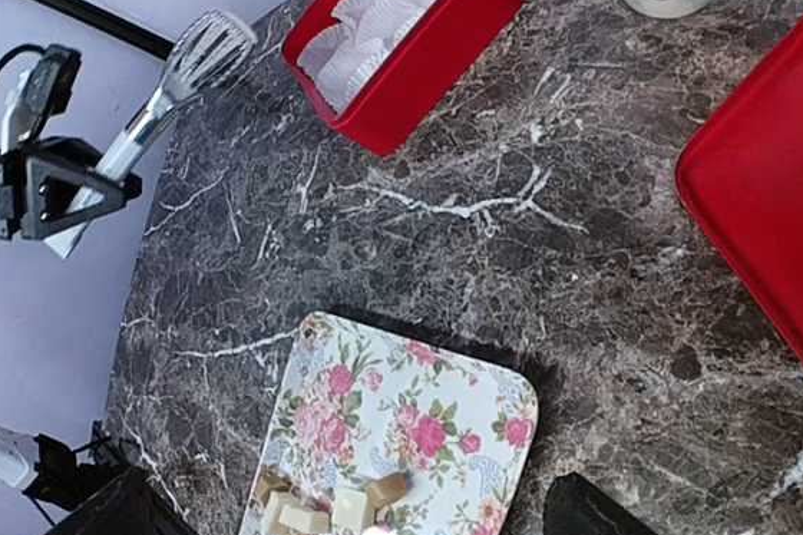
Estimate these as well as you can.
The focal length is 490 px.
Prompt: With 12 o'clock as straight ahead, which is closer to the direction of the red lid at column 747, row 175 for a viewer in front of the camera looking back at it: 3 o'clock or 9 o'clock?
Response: 9 o'clock

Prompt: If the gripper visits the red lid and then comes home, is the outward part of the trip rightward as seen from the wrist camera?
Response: yes

